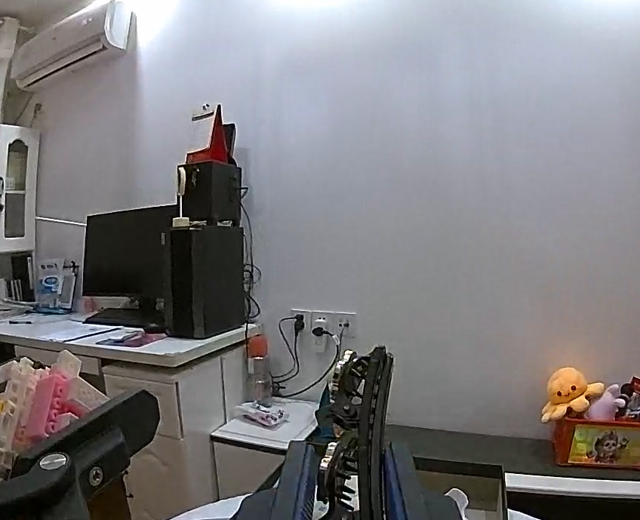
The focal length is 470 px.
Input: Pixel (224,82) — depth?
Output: About 1.77 m from the camera.
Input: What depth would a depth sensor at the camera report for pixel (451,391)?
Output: Somewhere near 1.46 m.
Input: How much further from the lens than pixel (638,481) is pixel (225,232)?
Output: 0.56 m farther.
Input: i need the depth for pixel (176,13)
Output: I'd estimate 1.87 m.
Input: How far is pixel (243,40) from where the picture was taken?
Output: 1.75 m, roughly.
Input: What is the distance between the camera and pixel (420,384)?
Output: 1.50 m from the camera.
